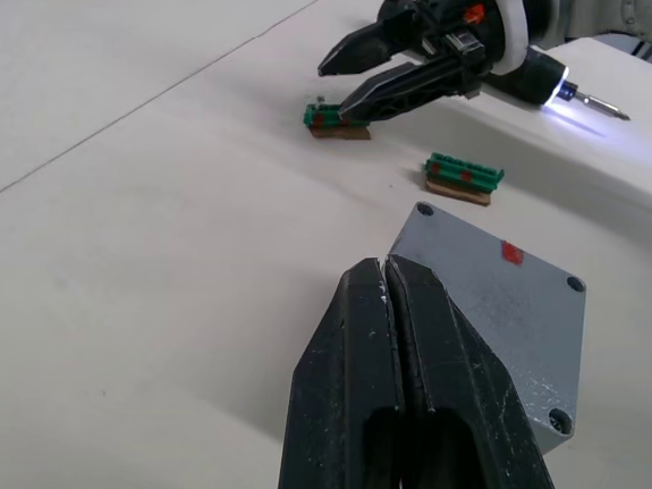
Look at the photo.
<question>Quick one: depth of the spot at 14,298?</question>
<answer>The range from the camera to the spot at 14,298 is 18.0 cm.</answer>
<question>How far is the spot at 606,1 from where the picture was taken?</question>
<answer>In camera coordinates, the spot at 606,1 has a depth of 26.4 cm.</answer>
<question>does the spot at 561,370 sit further than 25 cm away from the lens</question>
<answer>no</answer>
